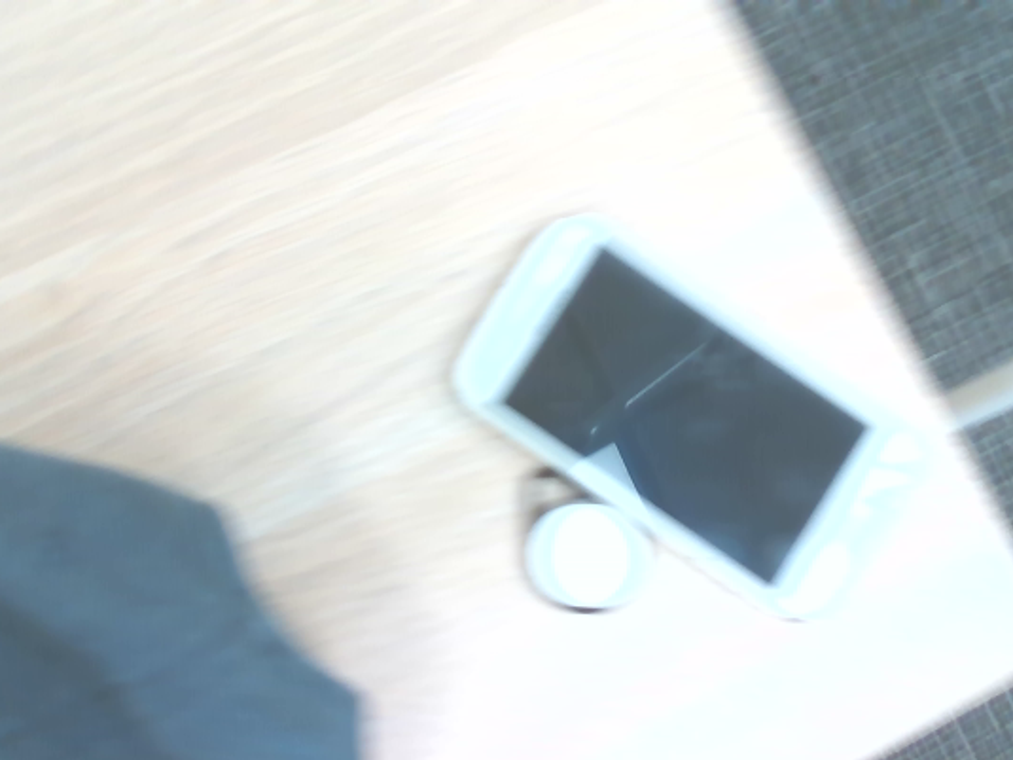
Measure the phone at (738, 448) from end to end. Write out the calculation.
Actual size: about 13.4 cm
Endpoints: (499, 289), (873, 538)
Apparent size = sqrt((873 - 499)^2 + (538 - 289)^2) = 449 px
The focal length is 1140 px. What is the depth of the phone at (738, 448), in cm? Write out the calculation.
Distance from the camera = focal length * actual size / apparent size = 1140 * 13.4 / 449 = 34.0 cm
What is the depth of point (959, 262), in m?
1.098
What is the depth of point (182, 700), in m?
0.281
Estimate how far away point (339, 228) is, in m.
0.339
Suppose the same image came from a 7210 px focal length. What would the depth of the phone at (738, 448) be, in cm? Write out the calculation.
Distance from the camera = focal length * actual size / apparent size = 7210 * 13.4 / 449 = 215.2 cm
